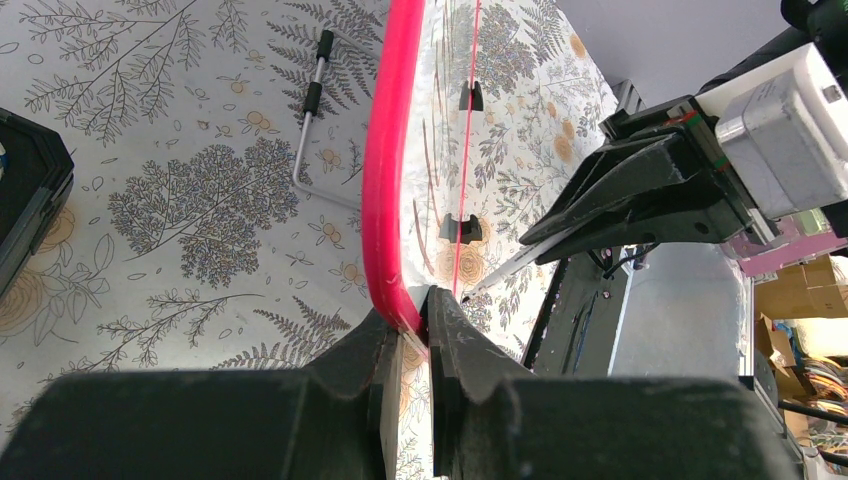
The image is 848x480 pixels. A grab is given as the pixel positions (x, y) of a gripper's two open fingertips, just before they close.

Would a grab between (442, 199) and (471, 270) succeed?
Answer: Yes

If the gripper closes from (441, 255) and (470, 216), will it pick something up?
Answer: No

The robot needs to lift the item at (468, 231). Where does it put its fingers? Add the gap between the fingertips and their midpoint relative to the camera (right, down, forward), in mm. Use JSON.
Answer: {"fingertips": [[448, 198], [467, 270]], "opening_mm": 68, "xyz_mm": [29, -10, 399]}

